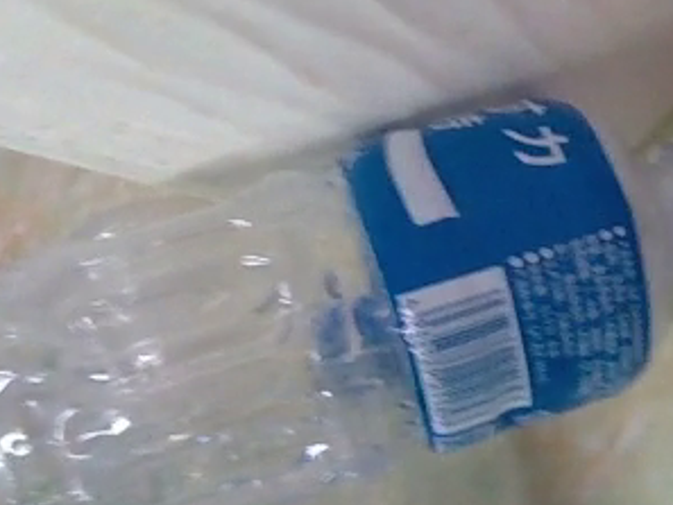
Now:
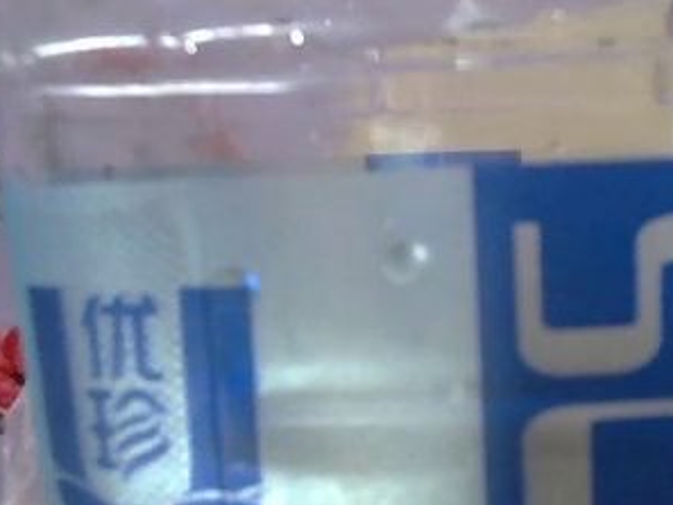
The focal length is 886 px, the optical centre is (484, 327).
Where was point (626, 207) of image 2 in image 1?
moved
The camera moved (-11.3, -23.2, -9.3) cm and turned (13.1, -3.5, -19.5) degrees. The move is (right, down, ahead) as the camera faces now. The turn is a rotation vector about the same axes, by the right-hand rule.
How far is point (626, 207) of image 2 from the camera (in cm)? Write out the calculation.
In image 1: it moved, so can't triangulate
Estimated depth: about 4.9 cm
